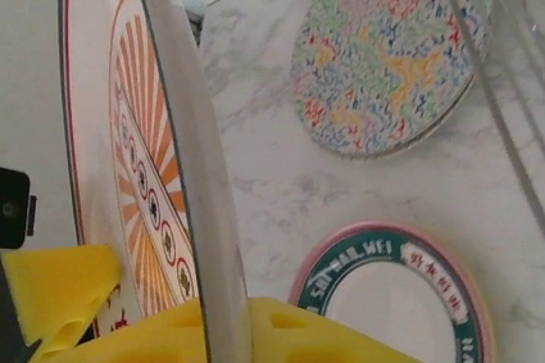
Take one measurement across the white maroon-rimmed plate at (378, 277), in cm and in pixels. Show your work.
Real size ≈ 17.7 cm
Edge pixels: (317, 245), (493, 347)
Apparent size = √((493 - 317)² + (347 - 245)²) = 203 px
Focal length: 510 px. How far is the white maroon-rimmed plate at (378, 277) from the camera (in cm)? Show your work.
Depth = focal length × real size / apparent size = 510 × 17.7 / 203 = 44.5 cm
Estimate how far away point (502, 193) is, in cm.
40.3
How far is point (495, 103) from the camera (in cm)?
42.6
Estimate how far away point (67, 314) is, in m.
0.175
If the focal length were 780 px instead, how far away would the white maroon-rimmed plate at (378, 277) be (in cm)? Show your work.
Depth = focal length × real size / apparent size = 780 × 17.7 / 203 = 68.0 cm
